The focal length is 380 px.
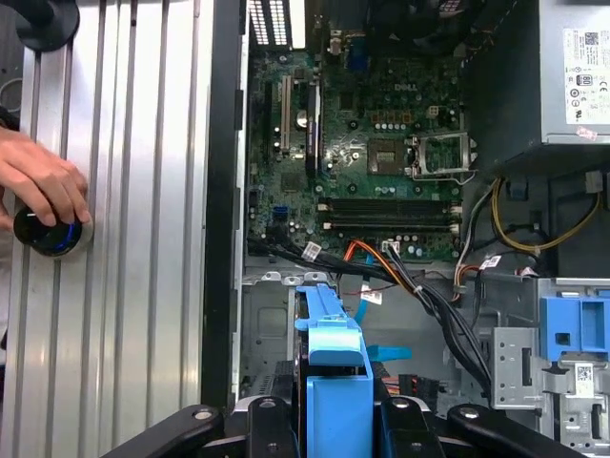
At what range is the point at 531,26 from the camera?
0.310m

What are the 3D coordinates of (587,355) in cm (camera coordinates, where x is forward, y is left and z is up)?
(28.0, -21.3, -9.1)

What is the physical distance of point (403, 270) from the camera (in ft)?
1.240

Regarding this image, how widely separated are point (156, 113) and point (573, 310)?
0.472 meters

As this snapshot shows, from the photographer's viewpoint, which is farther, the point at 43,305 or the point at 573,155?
the point at 43,305

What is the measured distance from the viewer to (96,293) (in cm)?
45.4

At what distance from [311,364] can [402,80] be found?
406 millimetres

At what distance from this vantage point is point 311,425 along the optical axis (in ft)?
0.377

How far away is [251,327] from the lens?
44.0 centimetres

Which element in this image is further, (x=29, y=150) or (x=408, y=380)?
(x=29, y=150)

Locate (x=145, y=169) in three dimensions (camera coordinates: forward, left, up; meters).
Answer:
(0.463, 0.193, 0.078)

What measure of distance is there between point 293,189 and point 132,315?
0.244 m

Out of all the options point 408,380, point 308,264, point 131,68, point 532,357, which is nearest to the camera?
point 532,357

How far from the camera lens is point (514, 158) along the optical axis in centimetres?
33.9

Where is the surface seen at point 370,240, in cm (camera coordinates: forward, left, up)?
(41.3, -7.4, -0.8)

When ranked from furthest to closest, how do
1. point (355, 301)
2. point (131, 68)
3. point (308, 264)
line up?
point (131, 68) > point (355, 301) > point (308, 264)

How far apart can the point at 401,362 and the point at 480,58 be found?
345mm

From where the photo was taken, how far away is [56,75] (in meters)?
0.473

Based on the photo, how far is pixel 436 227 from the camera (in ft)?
1.371

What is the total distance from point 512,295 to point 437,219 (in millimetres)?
126

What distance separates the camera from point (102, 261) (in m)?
0.457

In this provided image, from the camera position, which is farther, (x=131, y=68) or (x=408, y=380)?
(x=131, y=68)

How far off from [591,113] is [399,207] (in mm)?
189
